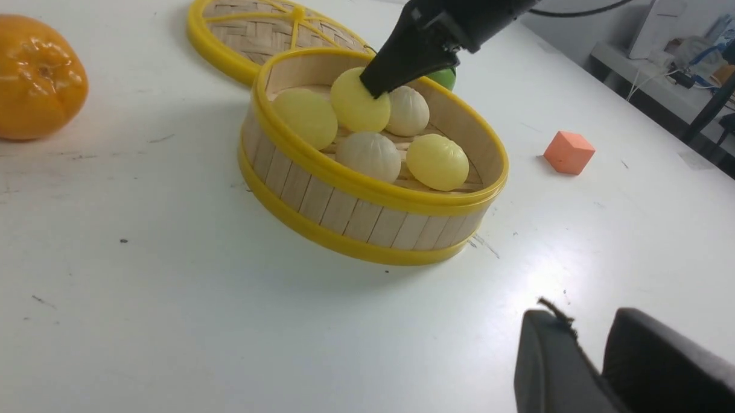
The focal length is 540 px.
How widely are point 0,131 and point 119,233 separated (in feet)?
0.329

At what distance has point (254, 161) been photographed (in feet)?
1.365

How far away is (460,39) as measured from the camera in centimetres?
40.7

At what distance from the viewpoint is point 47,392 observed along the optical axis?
0.841 ft

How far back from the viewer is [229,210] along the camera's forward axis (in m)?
0.394

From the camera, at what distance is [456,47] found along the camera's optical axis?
0.424 m

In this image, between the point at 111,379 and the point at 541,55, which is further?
the point at 541,55

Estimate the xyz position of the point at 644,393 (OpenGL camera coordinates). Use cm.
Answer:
(5.0, -3.4, -9.7)

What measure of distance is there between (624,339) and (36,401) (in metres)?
0.258

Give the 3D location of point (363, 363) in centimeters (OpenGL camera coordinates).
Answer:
(-0.2, -9.6, -33.0)

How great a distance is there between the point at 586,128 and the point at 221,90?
53.8 cm

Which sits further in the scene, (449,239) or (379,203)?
(449,239)

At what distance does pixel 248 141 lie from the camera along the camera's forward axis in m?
0.424

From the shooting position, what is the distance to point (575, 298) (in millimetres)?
459

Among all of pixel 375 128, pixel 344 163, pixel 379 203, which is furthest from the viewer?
pixel 375 128

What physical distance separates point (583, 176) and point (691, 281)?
170 millimetres

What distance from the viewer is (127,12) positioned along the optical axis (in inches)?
22.46

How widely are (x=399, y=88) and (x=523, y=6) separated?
0.468ft

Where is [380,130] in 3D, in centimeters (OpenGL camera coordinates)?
(1.2, 6.7, -48.3)

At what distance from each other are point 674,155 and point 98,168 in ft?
2.644

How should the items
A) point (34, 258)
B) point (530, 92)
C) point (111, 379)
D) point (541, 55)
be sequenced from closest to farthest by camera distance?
point (111, 379)
point (34, 258)
point (530, 92)
point (541, 55)

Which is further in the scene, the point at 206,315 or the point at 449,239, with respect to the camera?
the point at 449,239

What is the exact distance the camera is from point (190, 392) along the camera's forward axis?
280 millimetres
